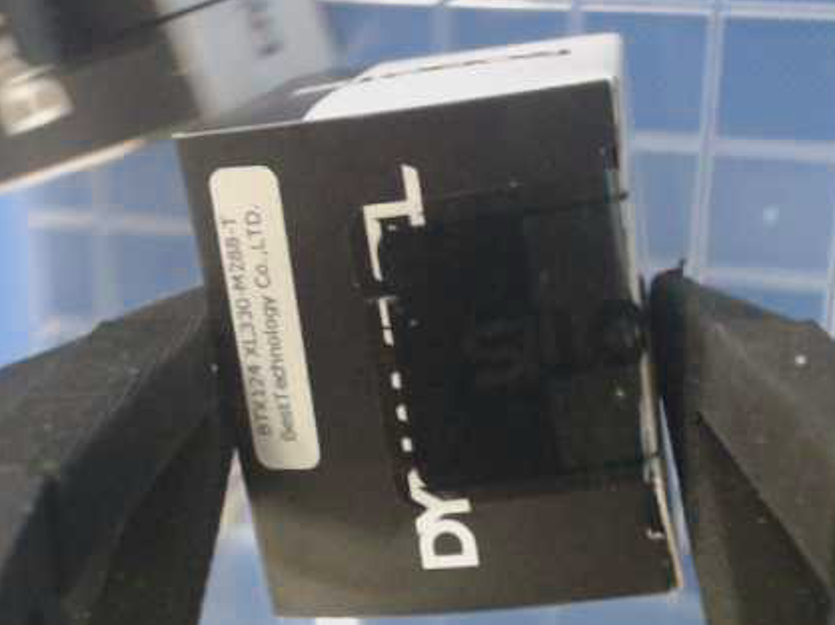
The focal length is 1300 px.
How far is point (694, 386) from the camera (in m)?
0.133
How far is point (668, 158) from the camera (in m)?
0.218
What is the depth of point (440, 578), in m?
0.130
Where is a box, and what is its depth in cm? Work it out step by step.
Location: (442, 338)
Endpoints: (221, 360), (642, 313)
Apparent size = √((642 - 221)² + (360 - 313)²) = 424 px
True size ≈ 4.0 cm
Depth = focal length × true size / apparent size = 1300 × 4.0 / 424 = 12.3 cm
